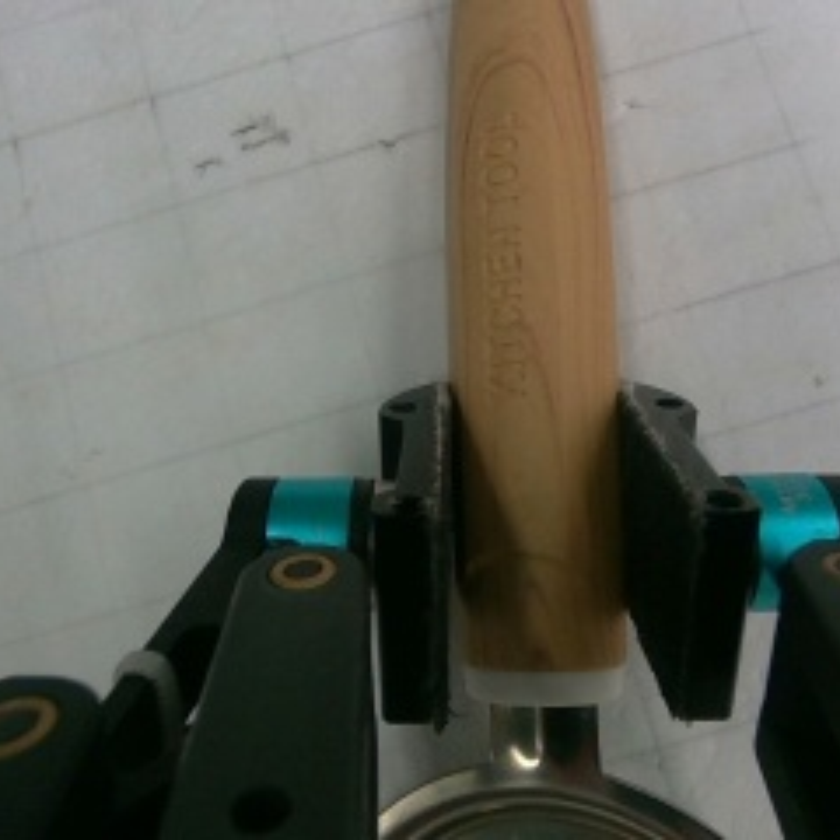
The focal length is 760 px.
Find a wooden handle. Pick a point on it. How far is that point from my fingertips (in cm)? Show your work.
Where the fingertips would meet: at (512, 462), depth ≈ 11.2 cm
Wooden handle: at (526, 183), depth ≈ 8.7 cm
Forward = object depth − fingertip depth = 8.7 − 11.2 = -2.5 cm
Right of the fingertips ≈ 0.0 cm
Down from the fingertips ≈ -3.3 cm
Distance = √(forward² + right² + down²) = √((-2.5)² + 0.0² + (-3.3)²) = 4.1 cm
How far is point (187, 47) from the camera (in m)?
0.124
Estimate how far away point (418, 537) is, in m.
0.066
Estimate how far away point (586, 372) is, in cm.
8.5
